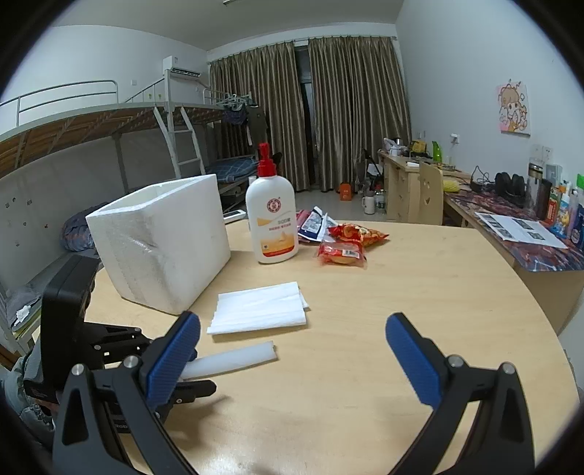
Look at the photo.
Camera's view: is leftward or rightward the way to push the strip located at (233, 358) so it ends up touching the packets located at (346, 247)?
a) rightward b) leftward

a) rightward

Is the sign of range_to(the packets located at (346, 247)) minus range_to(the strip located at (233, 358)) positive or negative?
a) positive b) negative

a) positive

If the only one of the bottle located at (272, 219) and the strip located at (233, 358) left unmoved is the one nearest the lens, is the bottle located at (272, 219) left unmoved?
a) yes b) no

b) no

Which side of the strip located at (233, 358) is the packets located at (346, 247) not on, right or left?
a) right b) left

b) left

